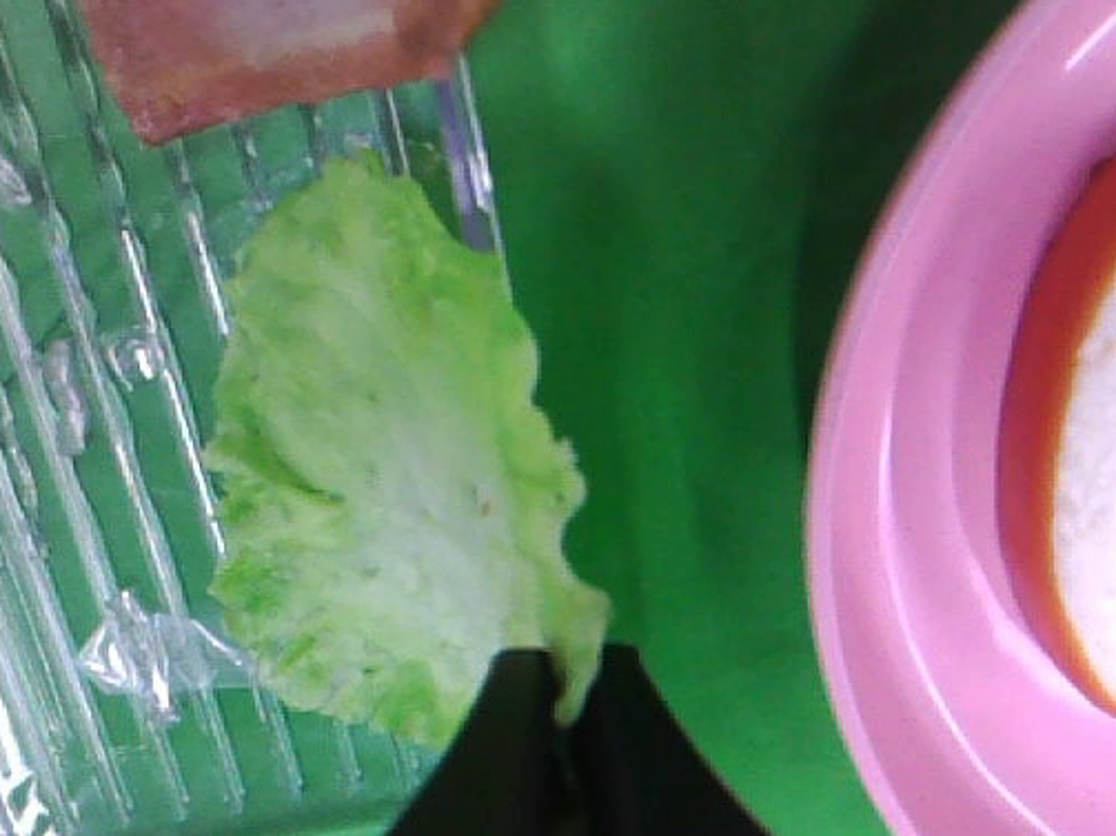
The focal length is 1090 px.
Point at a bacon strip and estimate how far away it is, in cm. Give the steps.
Position in the image: (276, 23)
Edges: (94, 49), (460, 49)
Size in the image = 460 - 94 = 366 px
Actual size ≈ 5.3 cm
Depth = focal length × actual size / size in the image = 1090 × 5.3 / 366 = 15.8 cm
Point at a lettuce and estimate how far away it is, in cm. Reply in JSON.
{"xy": [373, 466], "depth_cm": 16.3}
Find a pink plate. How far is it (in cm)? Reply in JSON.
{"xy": [917, 690], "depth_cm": 17.7}
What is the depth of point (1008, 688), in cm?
18.3
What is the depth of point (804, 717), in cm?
19.7
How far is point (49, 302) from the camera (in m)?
0.18
